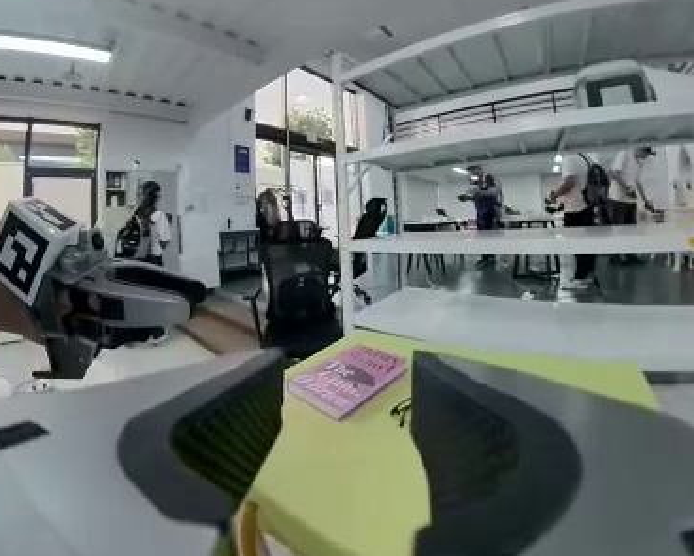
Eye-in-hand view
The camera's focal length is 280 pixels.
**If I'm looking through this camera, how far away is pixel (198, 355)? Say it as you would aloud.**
Two hundred forty-five centimetres

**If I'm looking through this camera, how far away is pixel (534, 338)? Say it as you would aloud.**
One hundred four centimetres

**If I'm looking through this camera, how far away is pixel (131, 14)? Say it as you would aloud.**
One hundred twenty-three centimetres

